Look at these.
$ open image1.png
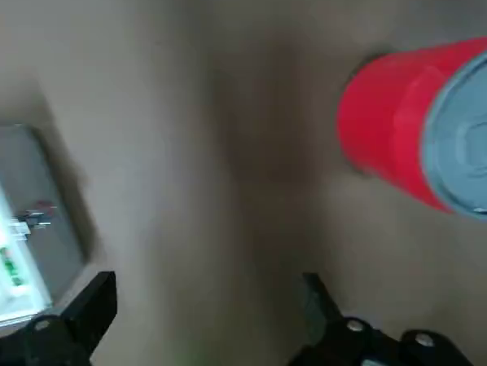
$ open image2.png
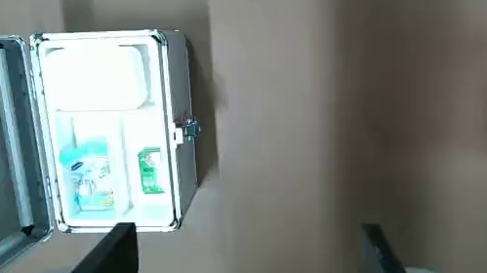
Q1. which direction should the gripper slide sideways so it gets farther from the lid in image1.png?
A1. Left

